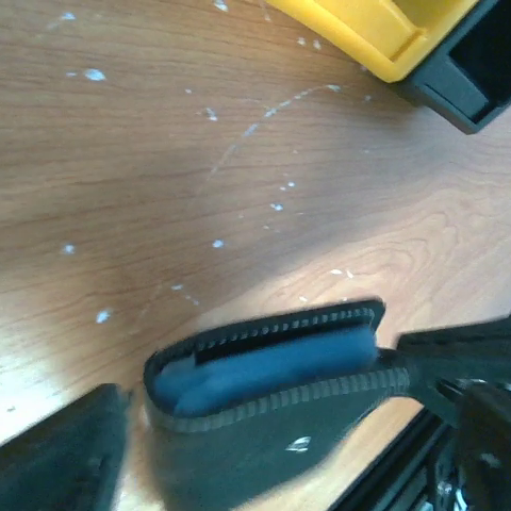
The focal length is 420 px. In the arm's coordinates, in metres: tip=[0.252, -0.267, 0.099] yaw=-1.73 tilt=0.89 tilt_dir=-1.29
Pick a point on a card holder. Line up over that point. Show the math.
Card holder: at (265, 362)
Going straight down, the gripper lands at: (227, 383)
Error right in the image ≈ 0.011 m
Error up in the image ≈ 0.003 m
Image right, in the arm's axes = (cos(yaw), sin(yaw)) = (cos(-1.73), sin(-1.73)) = (-0.159, -0.987)
Image up, in the arm's axes = (-sin(yaw), cos(yaw)) = (0.987, -0.159)
Move = error right × image right + error up × image up = 0.011 × (-0.159, -0.987) + 0.003 × (0.987, -0.159) = (0.001, -0.011) m
New position = tip + move = (0.252, -0.267) + (0.001, -0.011) = (0.253, -0.278) m
Length of the move = √(0.001² + (-0.011)²) = 0.011 m
Lined up already (within 0.02 m)? 0.011 < 0.02, so yes
